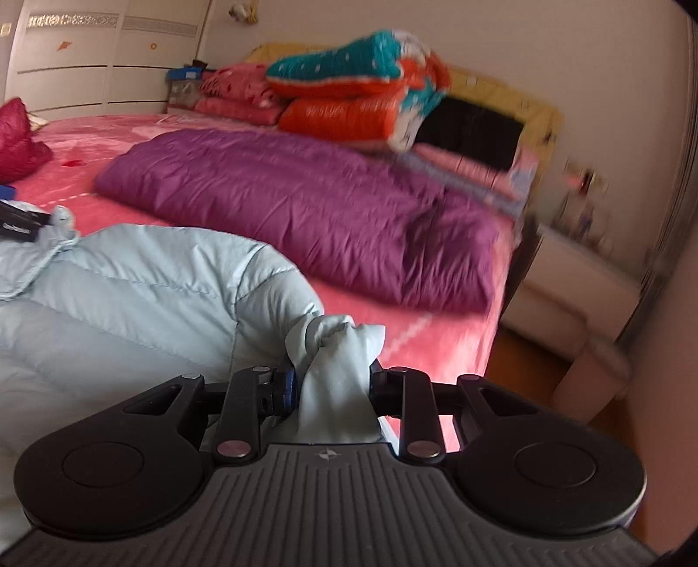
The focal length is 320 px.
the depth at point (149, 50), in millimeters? 1691
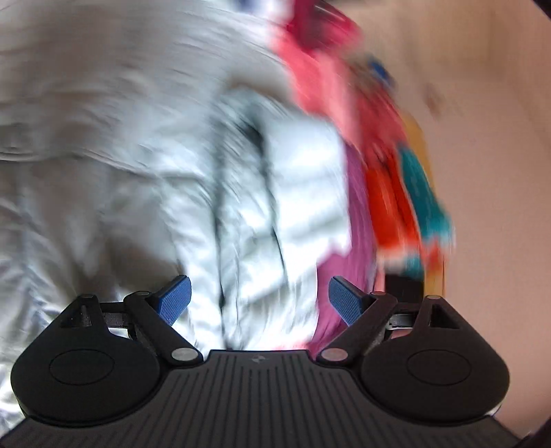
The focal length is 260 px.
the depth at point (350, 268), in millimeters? 443
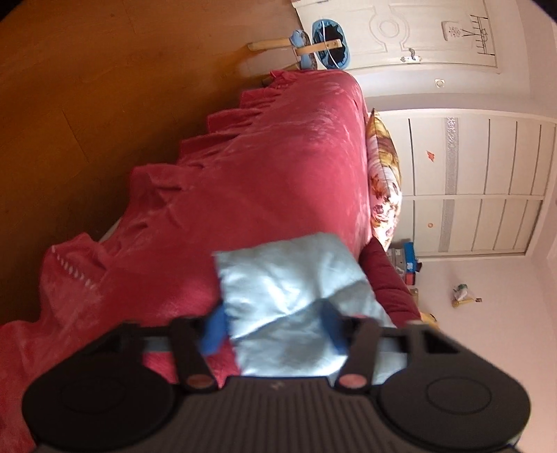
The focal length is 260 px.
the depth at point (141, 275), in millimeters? 163
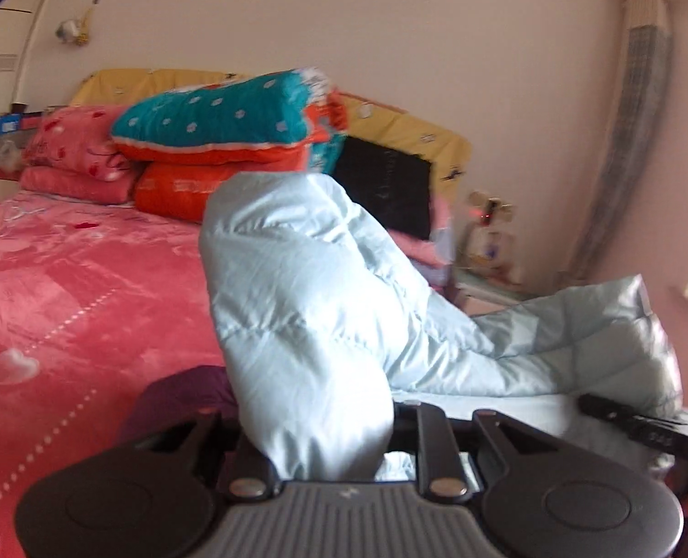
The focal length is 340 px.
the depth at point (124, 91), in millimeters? 1135
